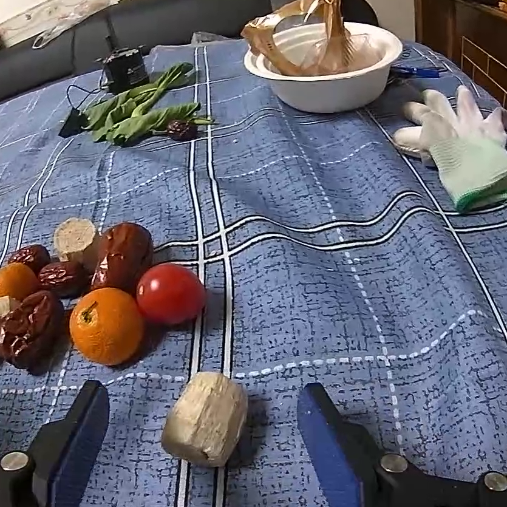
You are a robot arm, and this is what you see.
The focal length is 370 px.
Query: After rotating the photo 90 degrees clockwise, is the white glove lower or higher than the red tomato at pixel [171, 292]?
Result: lower
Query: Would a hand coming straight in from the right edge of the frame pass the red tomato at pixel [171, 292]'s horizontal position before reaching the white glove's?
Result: no
